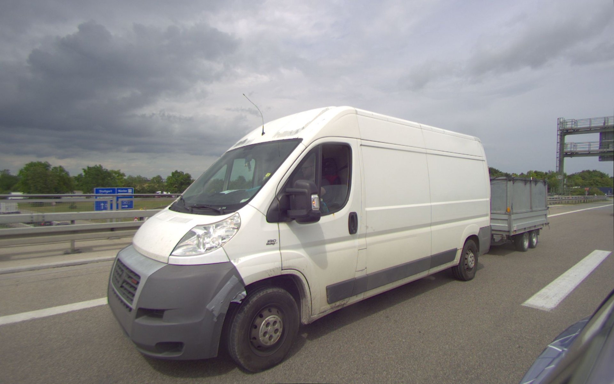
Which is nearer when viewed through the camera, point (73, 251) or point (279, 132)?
point (279, 132)

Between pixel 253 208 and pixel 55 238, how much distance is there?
18.4ft

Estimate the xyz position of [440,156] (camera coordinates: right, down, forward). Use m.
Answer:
(2.01, -0.44, 4.65)

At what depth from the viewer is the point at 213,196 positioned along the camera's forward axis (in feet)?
13.1

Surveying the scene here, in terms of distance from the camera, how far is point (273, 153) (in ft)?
15.8

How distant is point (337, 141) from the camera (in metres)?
3.31

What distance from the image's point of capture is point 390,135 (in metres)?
3.90

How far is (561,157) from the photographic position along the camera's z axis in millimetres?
41821

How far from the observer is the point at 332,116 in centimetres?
362

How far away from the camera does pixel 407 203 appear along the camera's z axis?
397 centimetres

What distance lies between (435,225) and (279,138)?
8.01ft

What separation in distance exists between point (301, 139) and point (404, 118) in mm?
1554

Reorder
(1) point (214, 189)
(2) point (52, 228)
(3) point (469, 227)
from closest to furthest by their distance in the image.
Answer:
(1) point (214, 189) < (3) point (469, 227) < (2) point (52, 228)

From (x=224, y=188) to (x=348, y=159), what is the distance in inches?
68.5

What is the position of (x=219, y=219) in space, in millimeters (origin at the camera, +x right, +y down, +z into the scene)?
(-796, 283, 3014)

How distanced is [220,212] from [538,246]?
28.7 ft

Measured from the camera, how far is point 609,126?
38960 mm

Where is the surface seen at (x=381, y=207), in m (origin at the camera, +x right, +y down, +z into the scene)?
(0.91, 0.22, 3.64)

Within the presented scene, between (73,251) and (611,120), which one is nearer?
(73,251)

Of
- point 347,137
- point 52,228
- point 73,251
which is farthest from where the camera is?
point 73,251

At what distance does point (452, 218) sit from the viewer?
4.75 m

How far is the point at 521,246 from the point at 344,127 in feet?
22.2

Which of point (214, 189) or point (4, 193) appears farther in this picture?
point (4, 193)
